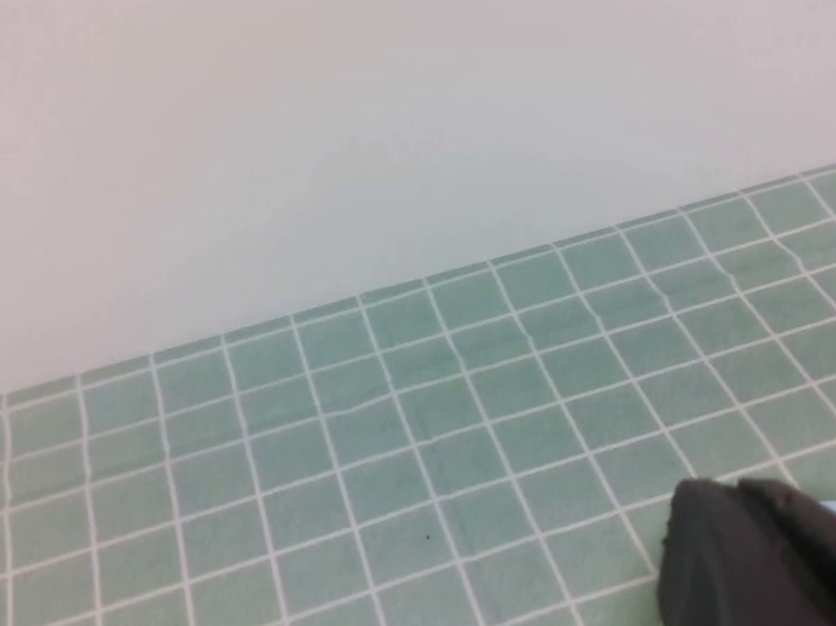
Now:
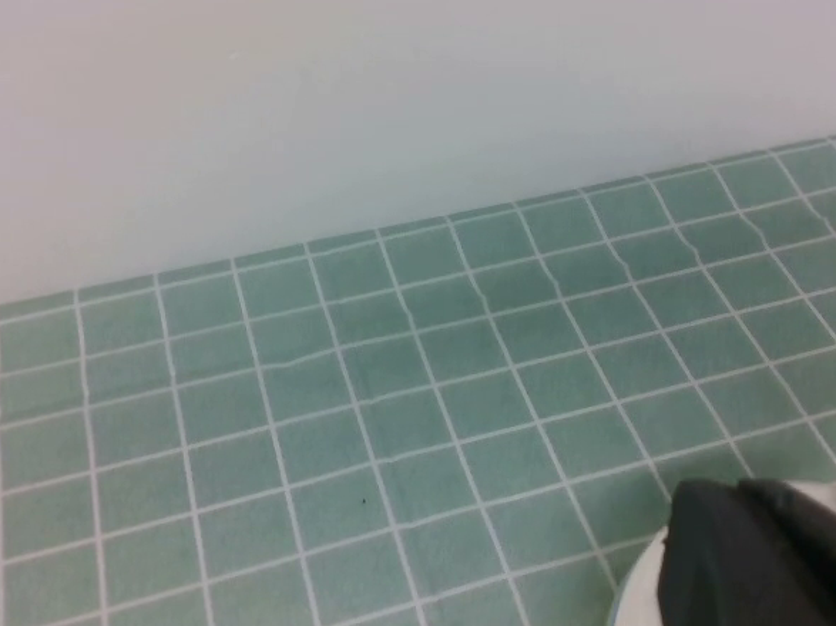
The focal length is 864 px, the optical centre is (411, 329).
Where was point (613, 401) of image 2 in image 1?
[661, 429]
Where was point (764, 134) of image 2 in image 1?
[792, 161]
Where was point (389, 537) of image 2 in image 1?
[454, 570]
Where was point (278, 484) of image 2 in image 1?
[347, 525]
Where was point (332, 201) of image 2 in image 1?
[381, 255]
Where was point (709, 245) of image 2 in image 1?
[746, 272]
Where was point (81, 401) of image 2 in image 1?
[163, 457]
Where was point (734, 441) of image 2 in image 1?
[782, 462]
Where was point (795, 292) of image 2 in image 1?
[833, 312]
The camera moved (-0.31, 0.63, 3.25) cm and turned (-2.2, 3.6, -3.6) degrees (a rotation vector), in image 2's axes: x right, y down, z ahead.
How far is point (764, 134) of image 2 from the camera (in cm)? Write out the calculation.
Same point in image 1: (792, 161)
Lens distortion: small
Corrected for the turn = (792, 161) rotated by (2.2, -3.6, 3.6) degrees = (742, 153)
Parallax in x = 742 - 764 = -22 px
Pixels from centre = 742 - 411 = 331 px
Depth = (focal length · move right - pixels from centre · move ahead) / parallax = (864 · (-0.31) - 331 · 3.25) / (-22) = (-267.84 - 1075.75) / (-22) = -1343.59 / (-22) = 61.1 cm
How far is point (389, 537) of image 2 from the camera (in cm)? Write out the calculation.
Same point in image 1: (454, 570)
Lens distortion: small
Corrected for the turn = (454, 570) rotated by (2.2, -3.6, 3.6) degrees = (386, 535)
Parallax in x = 386 - 389 = -3 px, too small to triangulate
Depth by eye ≈ 45.1 cm
